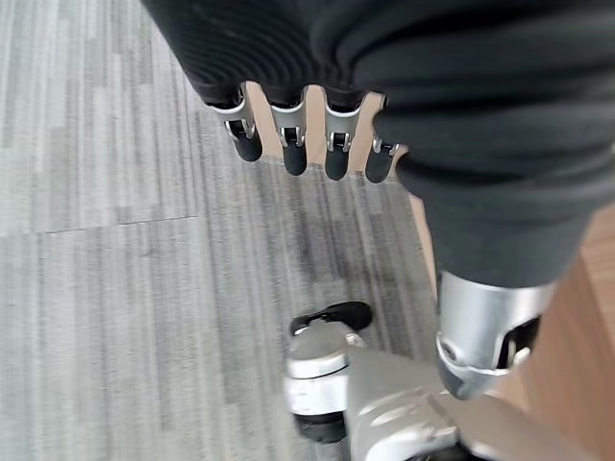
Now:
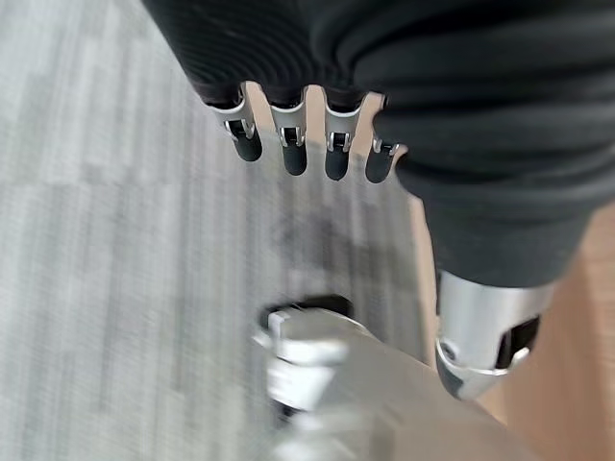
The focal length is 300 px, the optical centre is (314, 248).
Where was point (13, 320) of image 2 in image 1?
[73, 357]
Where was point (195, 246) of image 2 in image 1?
[225, 270]
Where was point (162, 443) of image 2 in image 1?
[221, 448]
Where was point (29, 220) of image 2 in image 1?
[72, 265]
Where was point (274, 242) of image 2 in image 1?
[293, 258]
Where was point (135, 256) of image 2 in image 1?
[173, 287]
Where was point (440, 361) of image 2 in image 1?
on the gripper
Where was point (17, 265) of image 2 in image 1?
[69, 308]
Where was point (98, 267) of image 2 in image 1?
[142, 300]
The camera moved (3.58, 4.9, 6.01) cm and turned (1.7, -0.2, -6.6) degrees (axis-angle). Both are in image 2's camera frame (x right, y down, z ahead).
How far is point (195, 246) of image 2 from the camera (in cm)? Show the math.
Match in image 1: (225, 270)
Lens distortion: small
Corrected for the turn = (225, 270) rotated by (-1.7, 0.2, 6.6) degrees = (223, 269)
Disparity in x = 223 - 195 = 28 px
Pixels from centre = 223 - 314 = -91 px
Depth = (focal length × move right - pixels from centre × move ahead) / disparity = (300 × 3.58 - (-91) × 6.01) / 28 = (1074 - (-546.91)) / 28 = 1620.91 / 28 = 57.9 cm
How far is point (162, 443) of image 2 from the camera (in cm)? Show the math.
Match in image 1: (221, 448)
Lens distortion: small
Corrected for the turn = (221, 448) rotated by (-1.7, 0.2, 6.6) degrees = (197, 449)
Disparity in x = 197 - 162 = 35 px
Pixels from centre = 197 - 314 = -117 px
Depth = (focal length × move right - pixels from centre × move ahead) / disparity = (300 × 3.58 - (-117) × 6.01) / 35 = (1074 - (-703.17)) / 35 = 1777.17 / 35 = 50.8 cm
